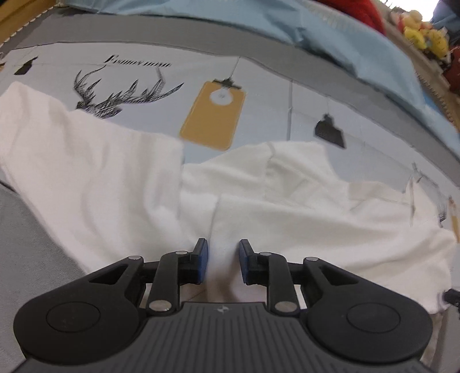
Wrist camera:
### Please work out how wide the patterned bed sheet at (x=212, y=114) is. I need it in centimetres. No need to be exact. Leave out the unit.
6

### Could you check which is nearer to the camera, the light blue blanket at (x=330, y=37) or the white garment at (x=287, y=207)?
white garment

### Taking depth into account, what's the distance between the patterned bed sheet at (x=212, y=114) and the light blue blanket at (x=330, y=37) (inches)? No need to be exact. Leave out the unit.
15

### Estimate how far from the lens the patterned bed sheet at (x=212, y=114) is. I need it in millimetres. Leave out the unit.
252

